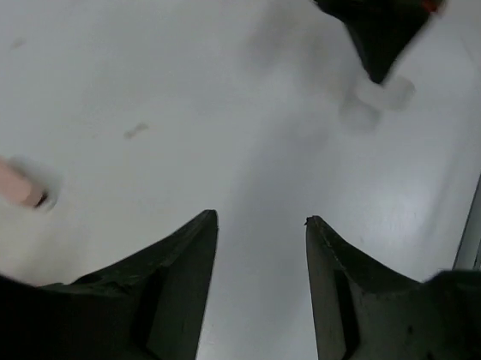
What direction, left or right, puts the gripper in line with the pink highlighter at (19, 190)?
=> left
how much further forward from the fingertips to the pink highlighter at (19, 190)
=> 10.2 cm
